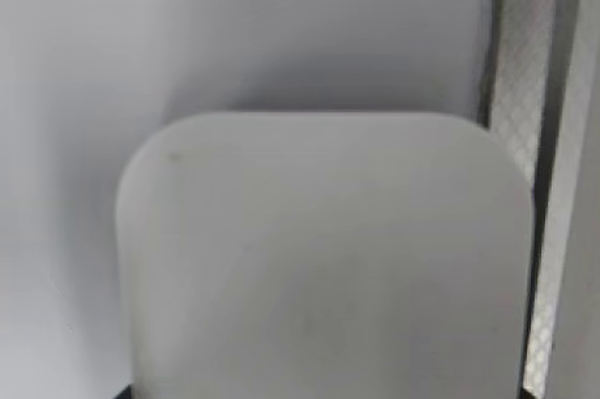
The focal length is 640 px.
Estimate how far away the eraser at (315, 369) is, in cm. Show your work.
Real span ≈ 6.1 cm
Edge pixels: (134, 369), (519, 369)
Span in pixels = 519 − 134 = 385 px
Depth = focal length × real span ÷ span in pixels = 640 × 6.1 ÷ 385 = 10.1 cm
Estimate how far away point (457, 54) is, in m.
0.113
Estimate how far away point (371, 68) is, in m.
0.114
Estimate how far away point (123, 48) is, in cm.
11.5
